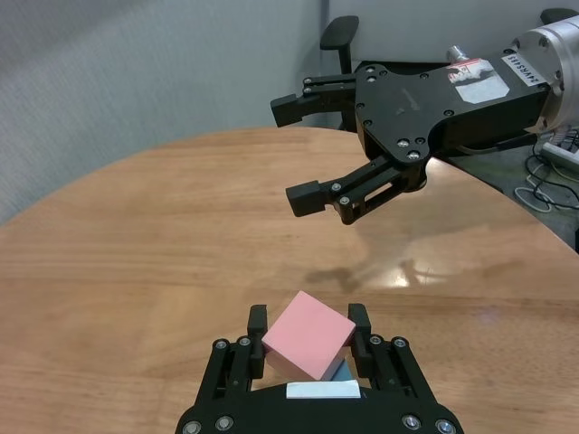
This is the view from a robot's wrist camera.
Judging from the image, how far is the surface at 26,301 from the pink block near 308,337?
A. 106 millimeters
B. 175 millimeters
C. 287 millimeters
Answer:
C.
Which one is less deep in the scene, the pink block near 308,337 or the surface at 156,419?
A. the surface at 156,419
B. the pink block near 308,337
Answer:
B.
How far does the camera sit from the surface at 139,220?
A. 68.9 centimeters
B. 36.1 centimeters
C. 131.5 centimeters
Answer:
B.
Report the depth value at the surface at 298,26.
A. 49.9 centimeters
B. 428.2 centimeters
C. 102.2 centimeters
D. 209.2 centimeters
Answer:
C.
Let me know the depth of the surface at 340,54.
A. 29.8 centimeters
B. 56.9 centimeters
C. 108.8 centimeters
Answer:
C.
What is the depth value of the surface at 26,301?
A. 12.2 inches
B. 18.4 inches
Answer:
A.
